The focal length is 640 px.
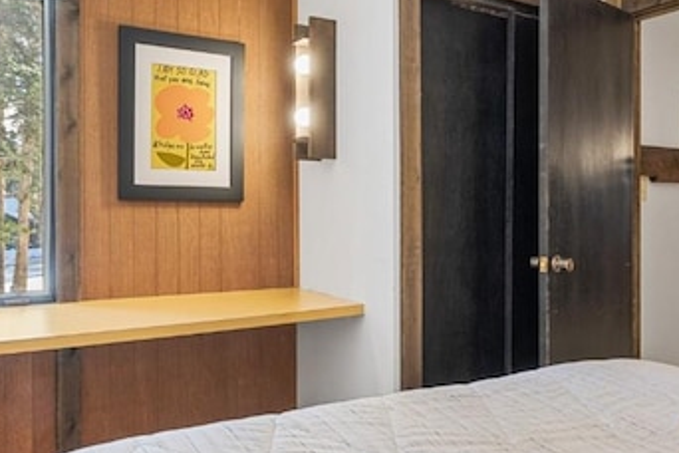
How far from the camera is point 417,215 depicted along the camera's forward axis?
270 cm

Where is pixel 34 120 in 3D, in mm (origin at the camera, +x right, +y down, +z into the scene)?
(-1292, -450, 2608)

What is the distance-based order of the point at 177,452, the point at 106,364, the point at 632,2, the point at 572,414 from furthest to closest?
the point at 632,2 → the point at 106,364 → the point at 572,414 → the point at 177,452

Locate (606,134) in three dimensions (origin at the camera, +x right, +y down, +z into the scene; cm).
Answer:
(121, -43, 304)

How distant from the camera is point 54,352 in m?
2.60

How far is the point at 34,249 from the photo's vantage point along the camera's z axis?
2.63 meters

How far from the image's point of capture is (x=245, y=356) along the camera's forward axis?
10.2 ft

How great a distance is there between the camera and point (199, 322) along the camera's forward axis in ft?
7.74

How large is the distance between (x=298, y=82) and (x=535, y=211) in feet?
4.48

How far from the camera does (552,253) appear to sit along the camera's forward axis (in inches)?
107

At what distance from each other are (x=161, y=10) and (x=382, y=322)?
1704mm

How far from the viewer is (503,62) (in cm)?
325

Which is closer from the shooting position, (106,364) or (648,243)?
(106,364)

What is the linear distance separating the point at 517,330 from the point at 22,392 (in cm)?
230

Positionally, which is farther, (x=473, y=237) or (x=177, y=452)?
(x=473, y=237)

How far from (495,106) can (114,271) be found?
78.6 inches

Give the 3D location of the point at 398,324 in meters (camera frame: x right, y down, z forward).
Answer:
(0.23, 0.40, 2.66)

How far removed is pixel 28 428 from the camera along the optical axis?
258 cm

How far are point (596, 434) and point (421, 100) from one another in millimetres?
1821

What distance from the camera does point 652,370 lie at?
188 cm

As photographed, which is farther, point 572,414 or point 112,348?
point 112,348

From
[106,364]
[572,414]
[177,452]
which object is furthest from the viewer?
[106,364]

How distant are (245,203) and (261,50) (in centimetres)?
77
